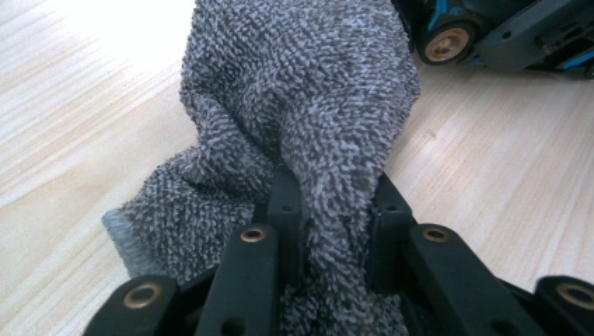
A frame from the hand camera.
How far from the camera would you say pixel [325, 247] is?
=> 3.0in.
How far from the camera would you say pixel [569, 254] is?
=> 4.8in.
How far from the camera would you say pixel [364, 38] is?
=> 3.5in.
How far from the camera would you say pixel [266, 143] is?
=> 3.9in.
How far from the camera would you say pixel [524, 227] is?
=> 5.0in.
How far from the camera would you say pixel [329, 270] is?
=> 3.0in.
